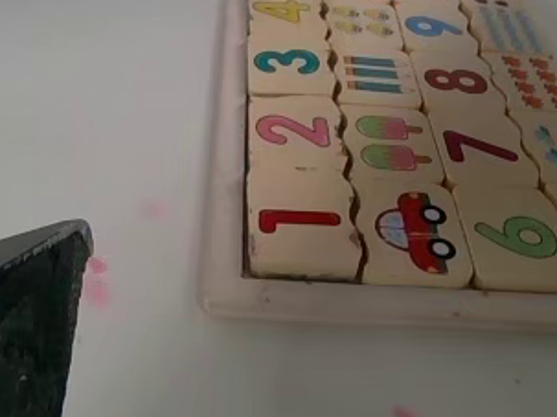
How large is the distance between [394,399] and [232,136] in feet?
0.296

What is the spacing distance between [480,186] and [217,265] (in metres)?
0.079

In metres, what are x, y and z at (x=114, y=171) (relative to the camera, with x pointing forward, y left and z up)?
(0.197, 0.045, 0.010)

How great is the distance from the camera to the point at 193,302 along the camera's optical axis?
0.168 meters

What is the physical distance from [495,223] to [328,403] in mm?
71

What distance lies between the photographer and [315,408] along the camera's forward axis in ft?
0.500

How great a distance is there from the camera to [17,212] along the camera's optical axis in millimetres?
181

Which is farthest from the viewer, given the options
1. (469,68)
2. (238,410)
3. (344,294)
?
(469,68)

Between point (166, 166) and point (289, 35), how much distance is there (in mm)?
80

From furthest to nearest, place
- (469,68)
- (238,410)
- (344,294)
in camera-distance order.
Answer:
(469,68) → (344,294) → (238,410)

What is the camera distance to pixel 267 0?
0.890ft

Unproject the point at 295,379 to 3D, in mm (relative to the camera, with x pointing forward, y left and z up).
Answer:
(157, -3, -36)

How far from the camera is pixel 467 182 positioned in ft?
0.665

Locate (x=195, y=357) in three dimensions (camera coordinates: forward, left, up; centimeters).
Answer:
(15.8, 1.8, -3.2)

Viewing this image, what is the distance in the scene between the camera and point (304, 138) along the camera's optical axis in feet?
0.686

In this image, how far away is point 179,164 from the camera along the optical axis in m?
0.202

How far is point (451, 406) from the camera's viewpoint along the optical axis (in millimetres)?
156

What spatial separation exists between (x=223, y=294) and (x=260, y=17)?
0.130 m

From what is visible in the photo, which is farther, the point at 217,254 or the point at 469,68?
the point at 469,68

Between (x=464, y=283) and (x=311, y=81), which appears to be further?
(x=311, y=81)

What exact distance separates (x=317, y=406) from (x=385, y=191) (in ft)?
0.217

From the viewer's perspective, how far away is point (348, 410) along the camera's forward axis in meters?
0.153
